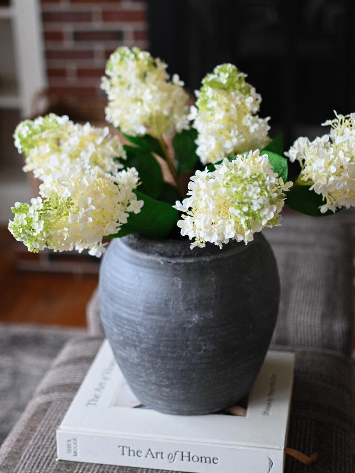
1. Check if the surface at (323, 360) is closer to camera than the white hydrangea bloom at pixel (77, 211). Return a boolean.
false
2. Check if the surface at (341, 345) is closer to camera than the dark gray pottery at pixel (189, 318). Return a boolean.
false
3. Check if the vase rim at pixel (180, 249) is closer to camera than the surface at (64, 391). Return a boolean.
true
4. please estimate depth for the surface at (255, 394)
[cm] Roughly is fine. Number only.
128
